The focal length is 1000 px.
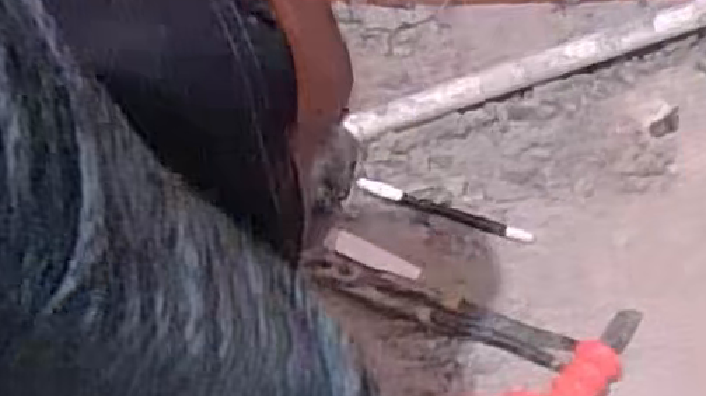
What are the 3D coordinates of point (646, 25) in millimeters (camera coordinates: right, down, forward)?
(264, -155, 882)

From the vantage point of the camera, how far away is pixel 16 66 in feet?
0.77

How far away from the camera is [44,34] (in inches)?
9.63

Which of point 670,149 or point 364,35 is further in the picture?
point 364,35

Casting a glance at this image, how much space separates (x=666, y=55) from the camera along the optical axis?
0.90 m

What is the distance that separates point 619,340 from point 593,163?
6.44 inches

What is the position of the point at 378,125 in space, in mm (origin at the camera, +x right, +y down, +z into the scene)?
(23, -62, 860)

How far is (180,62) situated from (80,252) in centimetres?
12.5

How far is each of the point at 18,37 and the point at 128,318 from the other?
0.08 meters

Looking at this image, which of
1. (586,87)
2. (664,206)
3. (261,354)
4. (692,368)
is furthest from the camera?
(586,87)

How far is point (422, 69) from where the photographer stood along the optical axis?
92.6 cm

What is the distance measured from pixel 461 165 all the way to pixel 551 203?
0.08 m

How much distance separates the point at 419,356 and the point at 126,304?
0.51m

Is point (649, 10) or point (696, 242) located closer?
point (696, 242)

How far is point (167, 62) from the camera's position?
0.36 meters

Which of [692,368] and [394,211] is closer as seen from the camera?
[692,368]

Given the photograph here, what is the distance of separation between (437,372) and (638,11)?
0.39 metres

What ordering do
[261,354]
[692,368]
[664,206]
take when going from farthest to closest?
[664,206] → [692,368] → [261,354]

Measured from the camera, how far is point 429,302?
77.8cm

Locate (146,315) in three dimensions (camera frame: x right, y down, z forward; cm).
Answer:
(-5.5, 3.2, 27.4)

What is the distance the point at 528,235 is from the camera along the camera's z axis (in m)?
0.81

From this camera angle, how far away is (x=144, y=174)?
11.09 inches

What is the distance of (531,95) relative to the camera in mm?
873
